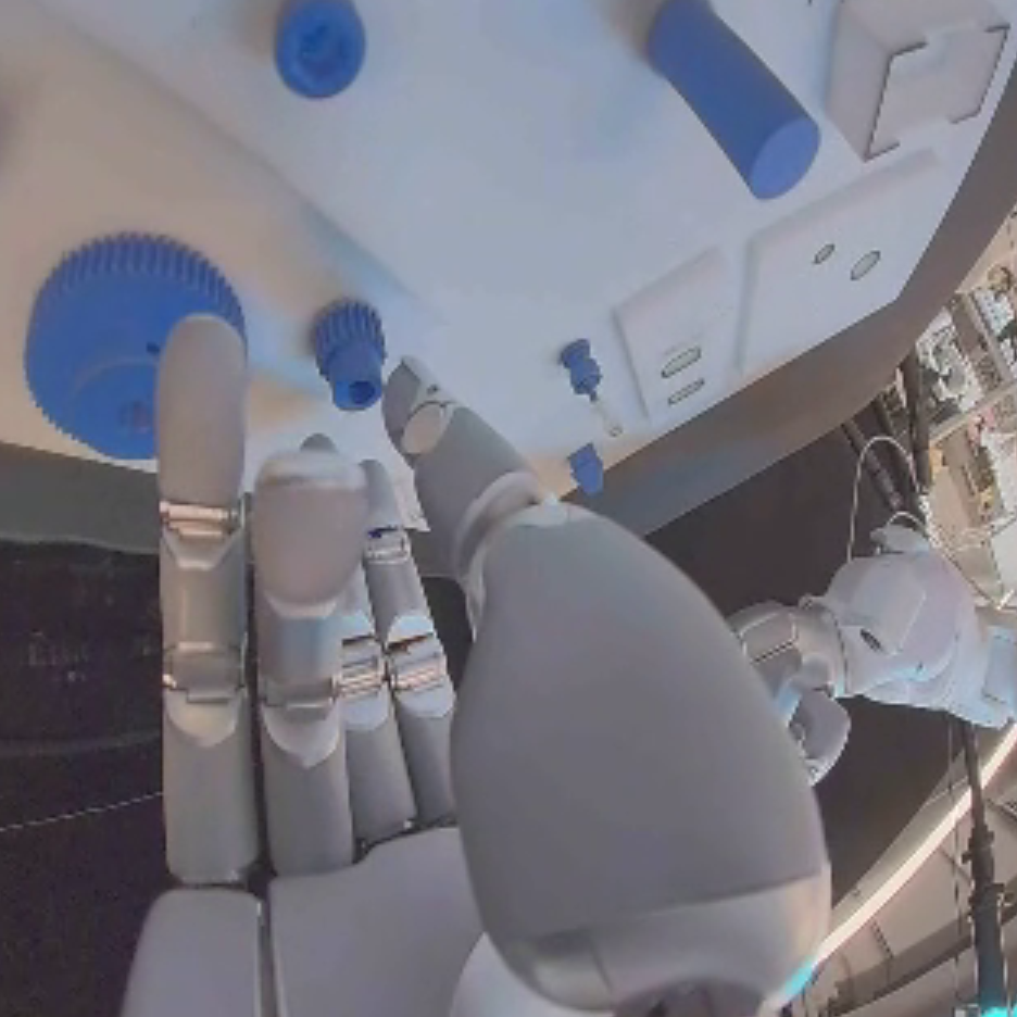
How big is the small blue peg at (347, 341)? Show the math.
Actual span ≈ 2.9 cm
Edge pixels: (347, 298), (347, 409)
Span in the image = 409 − 298 = 111 px
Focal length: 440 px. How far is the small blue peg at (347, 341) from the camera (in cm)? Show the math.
Distance = focal length × actual span / span in the image = 440 × 2.9 / 111 = 11.5 cm
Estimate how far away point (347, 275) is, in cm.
11.2
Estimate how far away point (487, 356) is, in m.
0.17
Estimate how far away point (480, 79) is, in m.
0.07
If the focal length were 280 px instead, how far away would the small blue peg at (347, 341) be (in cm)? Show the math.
Distance = focal length × actual span / span in the image = 280 × 2.9 / 111 = 7.3 cm
